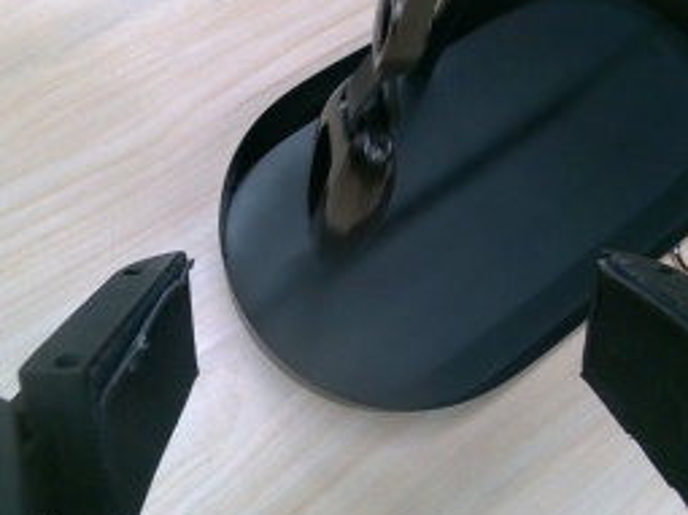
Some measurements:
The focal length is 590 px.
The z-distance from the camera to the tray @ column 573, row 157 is 29.7 cm.
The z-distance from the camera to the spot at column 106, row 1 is 28.8 cm.
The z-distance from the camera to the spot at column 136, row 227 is 25.6 cm.
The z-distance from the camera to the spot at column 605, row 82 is 31.3 cm.
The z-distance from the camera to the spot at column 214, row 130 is 27.5 cm.
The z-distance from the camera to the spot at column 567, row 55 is 31.5 cm.
